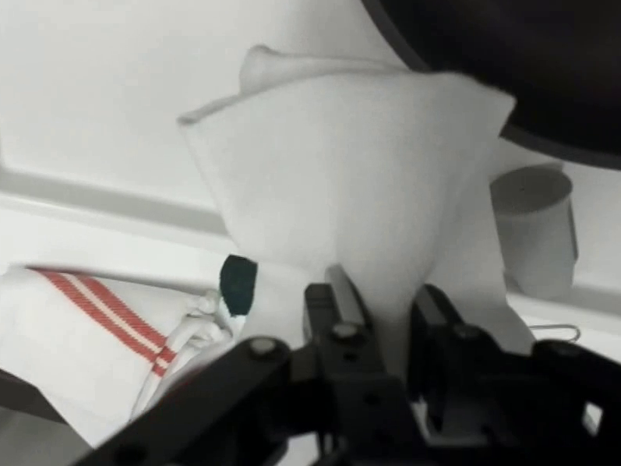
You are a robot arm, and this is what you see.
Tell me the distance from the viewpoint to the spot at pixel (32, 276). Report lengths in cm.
around 42.3 centimeters
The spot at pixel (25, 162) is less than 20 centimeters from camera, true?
nope
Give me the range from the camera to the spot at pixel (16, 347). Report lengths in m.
around 0.432 meters
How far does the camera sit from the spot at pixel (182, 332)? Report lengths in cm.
around 41.0 centimeters
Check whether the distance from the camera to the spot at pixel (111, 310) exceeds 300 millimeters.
yep
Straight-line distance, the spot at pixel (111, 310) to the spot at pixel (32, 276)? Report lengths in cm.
around 7.0 centimeters
